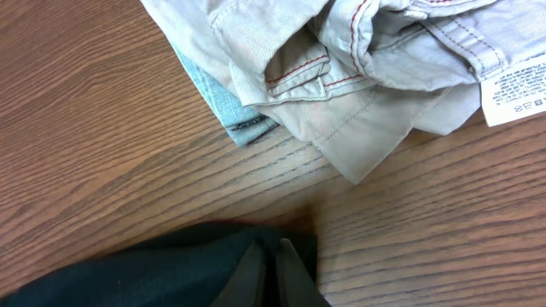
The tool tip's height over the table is 12.4 centimetres.
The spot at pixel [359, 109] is 6.8 centimetres above the table.
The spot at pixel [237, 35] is 10.2 centimetres above the table.
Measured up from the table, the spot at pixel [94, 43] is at 0.0 centimetres.
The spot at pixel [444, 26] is 7.9 centimetres above the table.
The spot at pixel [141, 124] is 0.0 centimetres above the table.
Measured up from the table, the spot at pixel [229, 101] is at 4.4 centimetres.
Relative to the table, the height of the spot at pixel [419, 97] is 7.5 centimetres.
